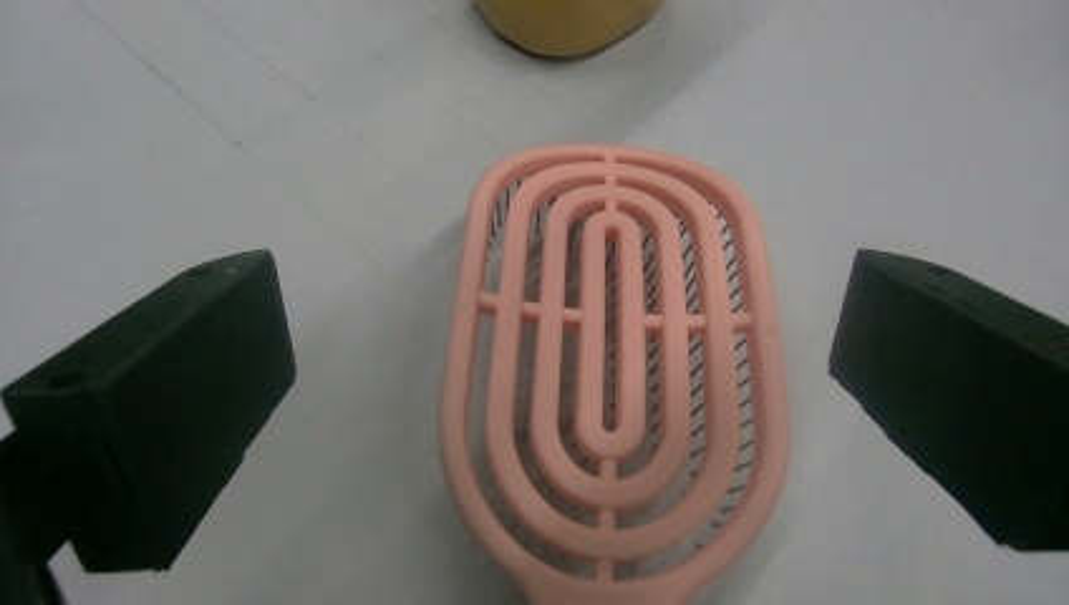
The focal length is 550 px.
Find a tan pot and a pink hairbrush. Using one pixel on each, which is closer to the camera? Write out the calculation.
Tan pot: pixel (558, 28), depth ≈ 19.2 cm
Pink hairbrush: pixel (613, 402), depth ≈ 12.2 cm
Comparison: 12.2 < 19.2
Closer to the camera: pink hairbrush
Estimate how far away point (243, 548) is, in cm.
13.1
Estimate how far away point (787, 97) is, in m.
0.21
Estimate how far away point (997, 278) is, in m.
0.17
